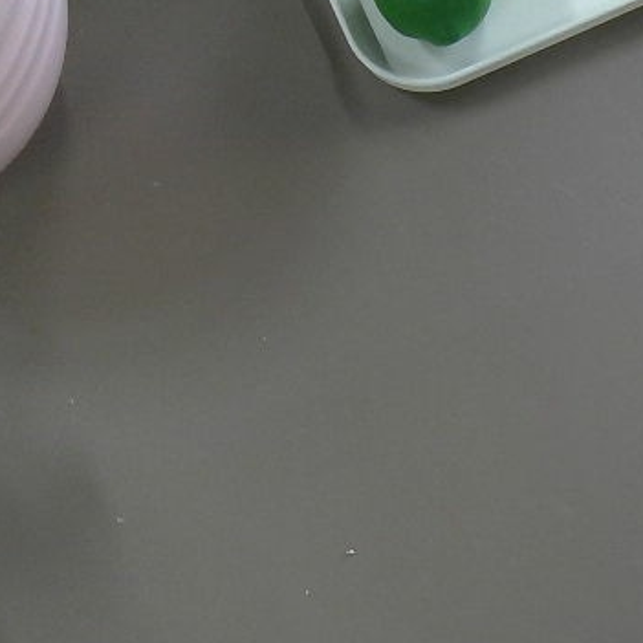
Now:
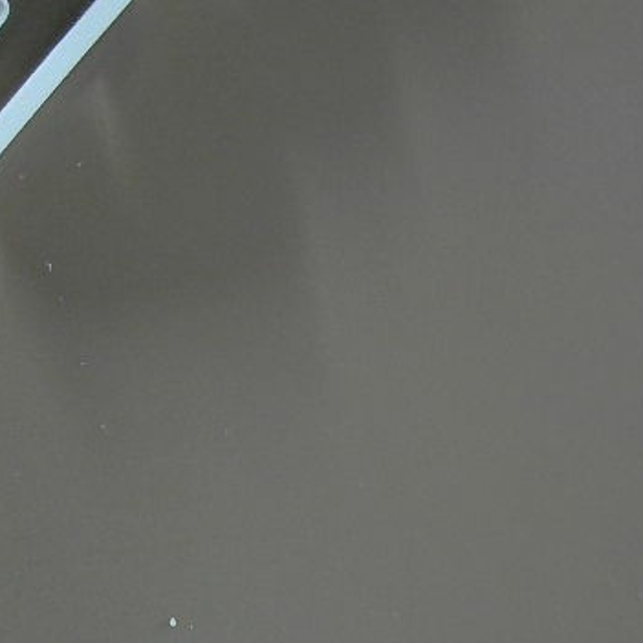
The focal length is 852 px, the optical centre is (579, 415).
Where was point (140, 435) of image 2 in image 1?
out of view
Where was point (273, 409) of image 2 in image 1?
out of view
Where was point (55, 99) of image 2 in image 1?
out of view
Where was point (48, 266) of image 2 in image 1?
out of view
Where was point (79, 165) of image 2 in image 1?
out of view
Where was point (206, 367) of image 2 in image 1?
out of view
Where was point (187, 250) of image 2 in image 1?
out of view
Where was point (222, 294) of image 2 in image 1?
out of view
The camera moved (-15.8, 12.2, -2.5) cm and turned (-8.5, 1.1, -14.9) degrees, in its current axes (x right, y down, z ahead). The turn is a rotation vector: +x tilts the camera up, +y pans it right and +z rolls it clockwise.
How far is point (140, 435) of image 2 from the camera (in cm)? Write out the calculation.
Match in image 1: out of view, so can't triangulate
Depth by eye ≈ 34.5 cm
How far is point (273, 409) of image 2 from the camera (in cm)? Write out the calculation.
Match in image 1: out of view, so can't triangulate
Depth by eye ≈ 34.7 cm
